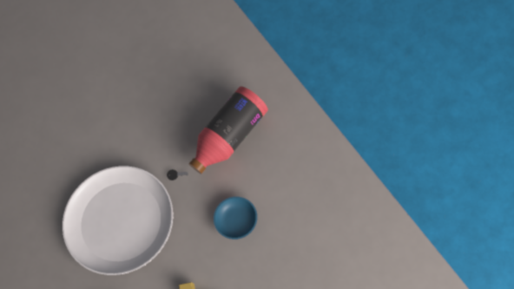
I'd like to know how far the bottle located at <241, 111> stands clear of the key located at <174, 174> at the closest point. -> ~2 cm.
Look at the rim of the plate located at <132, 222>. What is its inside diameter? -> ~20 cm.
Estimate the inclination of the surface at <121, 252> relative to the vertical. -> ~90°.
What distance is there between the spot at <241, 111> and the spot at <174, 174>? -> ~18 cm.
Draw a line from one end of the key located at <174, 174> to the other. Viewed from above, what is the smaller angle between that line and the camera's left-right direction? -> ~7°.
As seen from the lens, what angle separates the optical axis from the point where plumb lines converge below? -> ~23°.
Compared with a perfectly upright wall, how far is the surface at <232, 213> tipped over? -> ~88°.
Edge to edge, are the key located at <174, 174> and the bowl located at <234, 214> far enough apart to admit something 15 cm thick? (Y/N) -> N.
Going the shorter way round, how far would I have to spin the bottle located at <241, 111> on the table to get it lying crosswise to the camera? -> ~52°.
